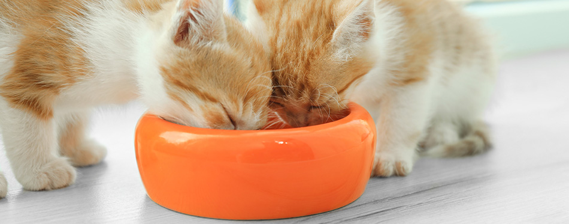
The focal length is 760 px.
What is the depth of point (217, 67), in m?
0.44
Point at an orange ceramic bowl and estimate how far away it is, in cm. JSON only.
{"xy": [255, 166], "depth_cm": 41.5}
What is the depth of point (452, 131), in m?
0.59
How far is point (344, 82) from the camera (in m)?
0.47
